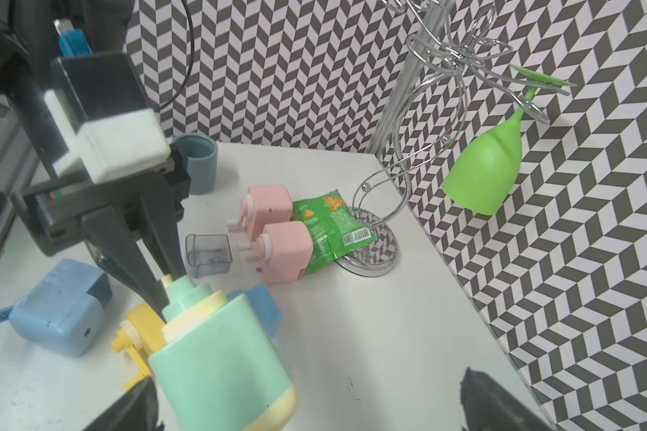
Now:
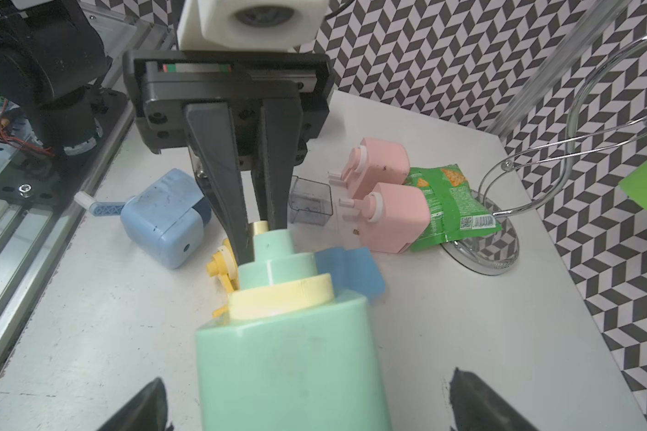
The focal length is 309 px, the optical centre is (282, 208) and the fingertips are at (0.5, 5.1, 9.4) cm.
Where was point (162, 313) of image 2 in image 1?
[71, 403]
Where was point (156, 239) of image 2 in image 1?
[52, 333]
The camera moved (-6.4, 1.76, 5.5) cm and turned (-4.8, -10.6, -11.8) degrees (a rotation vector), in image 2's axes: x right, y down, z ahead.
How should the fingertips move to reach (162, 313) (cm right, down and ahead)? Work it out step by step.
Match in image 1: (71, 403)
Lens distortion: small
With the camera's turn undone = (71, 403) rotated by (4.8, 10.6, 11.8) degrees = (125, 316)
Shift in x = 125 - 162 = -37 px
Pixels from centre = 125 - 282 = -157 px
Depth = (focal length · move right - pixels from centre · move ahead) / shift = (309 · (-6.4) - (-157) · 5.5) / (-37) = (-1977.6 - (-863.5)) / (-37) = -1114.1 / (-37) = 30.1 cm
Right of the camera ≈ -11.7 cm
Down from the camera ≈ 9.6 cm
Offset = (right, down, depth) - fingertips = (-11.7, 9.6, 30.1) - (0.5, 5.1, 9.4) = (-12.2, 4.5, 20.7) cm
Would closing now pinch that exact spot? no
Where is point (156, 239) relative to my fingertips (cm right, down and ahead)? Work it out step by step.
Match in image 1: (52, 333)
Lens distortion: small
With the camera's turn undone = (52, 333) rotated by (4.8, 10.6, 11.8) degrees = (120, 255)
Shift in x = 120 - 156 = -36 px
Pixels from centre = 120 - 282 = -162 px
Depth = (focal length · move right - pixels from centre · move ahead) / shift = (309 · (-6.4) - (-162) · 5.5) / (-36) = (-1977.6 - (-891)) / (-36) = -1086.6 / (-36) = 30.2 cm
Right of the camera = (x - centre x) · depth / focal length = (156 - 282) · 30.2 / 309 = -12.3 cm
Down from the camera = (y - centre y) · depth / focal length = (239 - 208) · 30.2 / 309 = 3.0 cm
Offset = (right, down, depth) - fingertips = (-12.3, 3.0, 30.2) - (0.5, 5.1, 9.4) = (-12.8, -2.1, 20.8) cm
Would closing now pinch that exact spot? no
